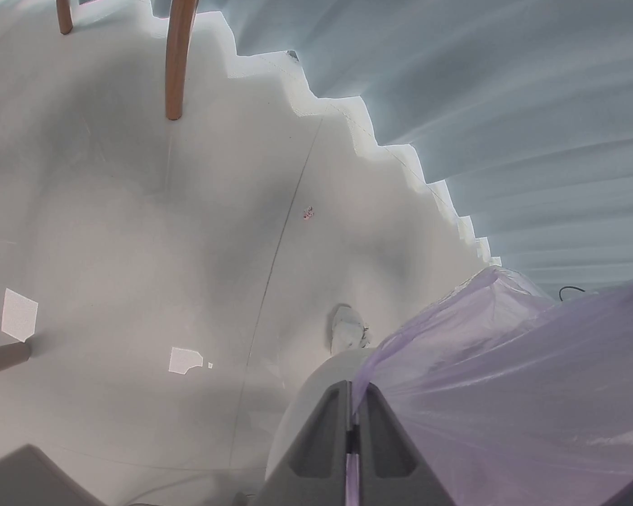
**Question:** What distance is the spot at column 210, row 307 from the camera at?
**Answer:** 35.2 centimetres, roughly.

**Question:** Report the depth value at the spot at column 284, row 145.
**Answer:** Depth: 46.2 centimetres.

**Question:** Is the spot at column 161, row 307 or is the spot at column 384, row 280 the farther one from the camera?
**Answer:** Farther: the spot at column 384, row 280

